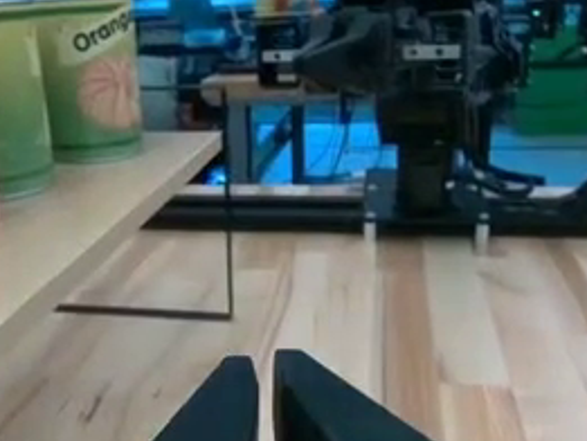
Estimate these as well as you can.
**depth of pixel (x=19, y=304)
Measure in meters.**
0.231 meters

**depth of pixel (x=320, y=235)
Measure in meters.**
0.768 meters

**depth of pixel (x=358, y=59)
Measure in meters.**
0.557 meters

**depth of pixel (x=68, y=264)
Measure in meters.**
0.269 meters

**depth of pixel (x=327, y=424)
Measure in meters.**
0.080 meters

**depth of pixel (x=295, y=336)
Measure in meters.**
0.543 meters

